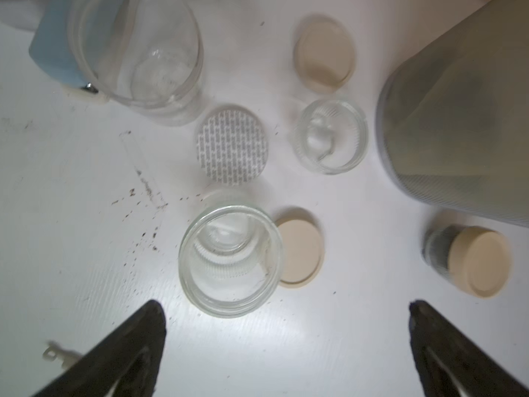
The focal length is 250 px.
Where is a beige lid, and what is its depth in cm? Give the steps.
Location: (480, 253)
Edges: (471, 294), (487, 229)
Apparent size = √((487 − 471)² + (294 − 229)²) = 67 px
True size ≈ 7.8 cm
Depth = focal length × true size ÷ apparent size = 250 × 7.8 ÷ 67 = 29.1 cm
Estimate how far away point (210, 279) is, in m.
0.292
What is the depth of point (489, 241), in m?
0.309
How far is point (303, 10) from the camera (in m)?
0.320
